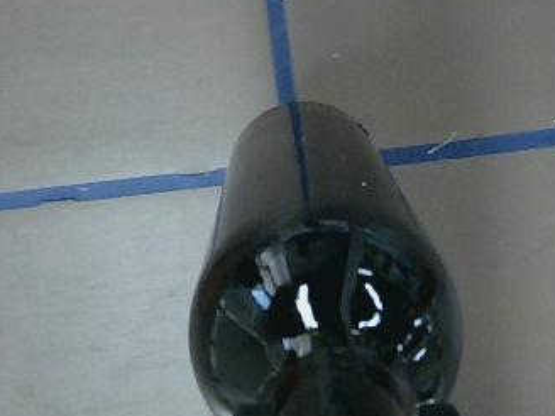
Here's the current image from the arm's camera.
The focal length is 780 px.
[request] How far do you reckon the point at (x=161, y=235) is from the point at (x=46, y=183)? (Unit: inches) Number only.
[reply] 2.8
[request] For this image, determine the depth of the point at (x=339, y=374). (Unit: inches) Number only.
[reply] 6.6
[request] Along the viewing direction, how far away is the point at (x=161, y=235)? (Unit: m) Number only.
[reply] 0.442
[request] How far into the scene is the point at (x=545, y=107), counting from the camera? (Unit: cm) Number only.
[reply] 42.0
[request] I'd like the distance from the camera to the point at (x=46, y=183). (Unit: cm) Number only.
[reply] 43.7
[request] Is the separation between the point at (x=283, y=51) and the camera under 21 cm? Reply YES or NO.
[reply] NO
